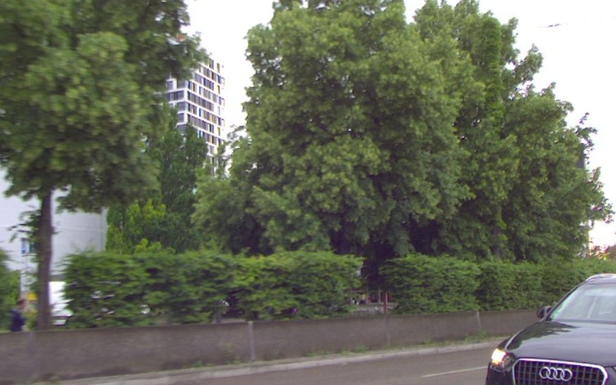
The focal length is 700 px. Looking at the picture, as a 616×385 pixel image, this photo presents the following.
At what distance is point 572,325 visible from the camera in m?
6.84

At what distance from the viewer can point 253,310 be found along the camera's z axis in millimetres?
16659

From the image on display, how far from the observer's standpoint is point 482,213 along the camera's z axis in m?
28.1

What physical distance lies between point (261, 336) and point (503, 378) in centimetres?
904

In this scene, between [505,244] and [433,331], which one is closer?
[433,331]

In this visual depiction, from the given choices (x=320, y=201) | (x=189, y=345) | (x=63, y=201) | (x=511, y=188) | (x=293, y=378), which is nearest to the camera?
(x=293, y=378)

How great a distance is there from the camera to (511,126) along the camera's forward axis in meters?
28.7

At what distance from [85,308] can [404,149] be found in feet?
38.4

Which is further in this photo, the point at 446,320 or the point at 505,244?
the point at 505,244

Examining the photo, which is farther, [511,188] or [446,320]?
[511,188]

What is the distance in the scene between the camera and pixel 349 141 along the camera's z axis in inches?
806

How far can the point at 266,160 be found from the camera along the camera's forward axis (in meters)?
22.6

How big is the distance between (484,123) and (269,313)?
1395 centimetres

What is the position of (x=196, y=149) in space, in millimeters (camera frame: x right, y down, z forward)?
(-7664, -2805, 48161)

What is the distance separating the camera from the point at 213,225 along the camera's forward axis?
23364mm

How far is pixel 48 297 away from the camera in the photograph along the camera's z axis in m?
15.2

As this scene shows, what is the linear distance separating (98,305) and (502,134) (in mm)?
19544

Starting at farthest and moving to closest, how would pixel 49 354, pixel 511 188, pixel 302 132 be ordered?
1. pixel 511 188
2. pixel 302 132
3. pixel 49 354

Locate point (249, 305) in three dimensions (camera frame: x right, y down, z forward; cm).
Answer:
(-140, 258, 1653)

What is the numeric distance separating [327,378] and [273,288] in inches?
187

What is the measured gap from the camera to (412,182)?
2122 cm

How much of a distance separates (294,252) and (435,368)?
496cm

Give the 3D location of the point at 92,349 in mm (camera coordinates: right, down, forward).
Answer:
(-3834, 2679, 12087)
